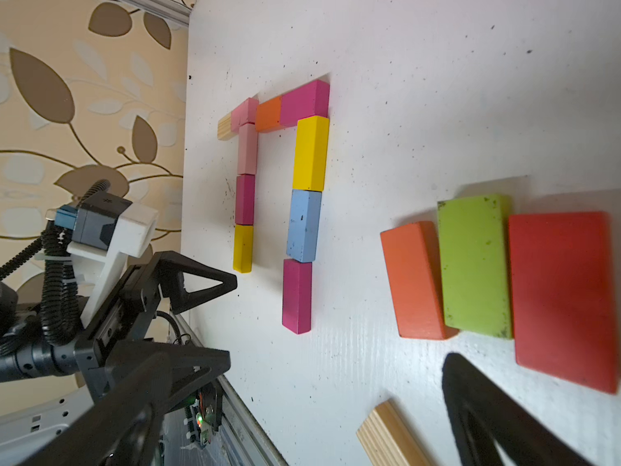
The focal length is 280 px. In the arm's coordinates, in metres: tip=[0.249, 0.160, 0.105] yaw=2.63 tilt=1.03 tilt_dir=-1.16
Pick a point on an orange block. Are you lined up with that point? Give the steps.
Orange block: pixel (412, 280)
Spot straight below the gripper: (436, 326)
Gap right in the picture ≈ -0.012 m
Gap up in the picture ≈ 0.021 m
Picture right, in the arm's axes = (cos(yaw), sin(yaw)) = (cos(2.63), sin(2.63)) = (-0.872, 0.490)
Picture up, in the arm's axes = (-sin(yaw), cos(yaw)) = (-0.490, -0.872)
Move = gap right × picture right + gap up × picture up = -0.012 × (-0.872, 0.490) + 0.021 × (-0.490, -0.872) = (0.000, -0.024) m
Goal = tip + move = (0.249, 0.160) + (0.000, -0.024) = (0.249, 0.136) m
Length of the move = √(0.000² + (-0.024)²) = 0.024 m
Lined up (within 0.02 m)? 0.024 ≥ 0.02, so no
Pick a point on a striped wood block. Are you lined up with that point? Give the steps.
Striped wood block: pixel (388, 438)
Spot straight below the gripper: (436, 326)
Gap right in the picture ≈ -0.034 m
Gap up in the picture ≈ -0.072 m
Picture right, in the arm's axes = (cos(yaw), sin(yaw)) = (cos(2.63), sin(2.63)) = (-0.872, 0.490)
Picture up, in the arm's axes = (-sin(yaw), cos(yaw)) = (-0.490, -0.872)
Move = gap right × picture right + gap up × picture up = -0.034 × (-0.872, 0.490) + (-0.072) × (-0.490, -0.872) = (0.065, 0.046) m
Goal = tip + move = (0.249, 0.160) + (0.065, 0.046) = (0.314, 0.206) m
Length of the move = √(0.065² + 0.046²) = 0.080 m
Lined up (within 0.02 m)? 0.080 ≥ 0.02, so no
